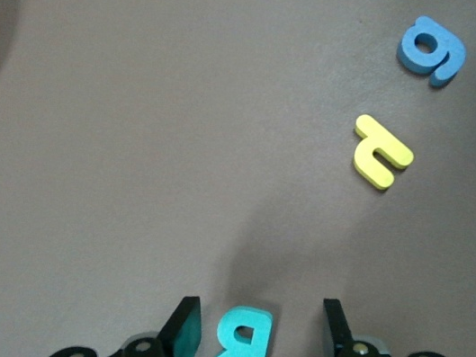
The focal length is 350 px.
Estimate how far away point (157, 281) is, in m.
0.180
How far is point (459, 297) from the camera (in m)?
0.167
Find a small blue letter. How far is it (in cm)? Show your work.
Pixel: (240, 351)
Edges: (219, 339), (265, 350)
Size in the image = √((265 - 219)² + (350 - 339)²) = 47 px
Physical size ≈ 2.3 cm
Distance = focal length × physical size / size in the image = 350 × 2.3 / 47 = 17.1 cm
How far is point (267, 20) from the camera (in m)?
0.190
